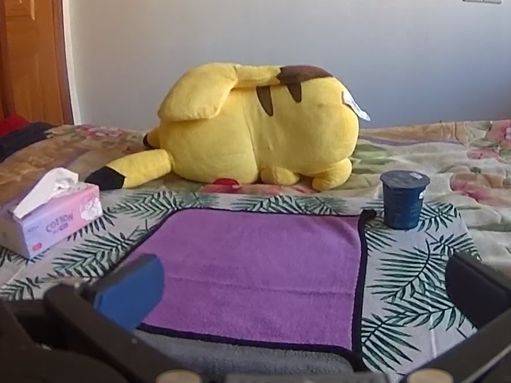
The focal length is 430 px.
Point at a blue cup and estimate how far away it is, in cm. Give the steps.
Location: (402, 188)
Edge pixels: (405, 170), (405, 229)
Apparent span = 229 − 170 = 59 px
True span ≈ 8.0 cm
Distance = focal length × true span / apparent span = 430 × 8.0 / 59 = 58.3 cm
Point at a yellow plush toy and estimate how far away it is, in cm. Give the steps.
Location: (277, 125)
Edge pixels: (227, 178), (228, 63)
Apparent span = √((228 − 227)² + (178 − 63)²) = 115 px
True span ≈ 21.5 cm
Distance = focal length × true span / apparent span = 430 × 21.5 / 115 = 80.4 cm
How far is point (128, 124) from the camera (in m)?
1.952
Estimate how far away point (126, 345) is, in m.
0.064
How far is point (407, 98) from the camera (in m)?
1.727
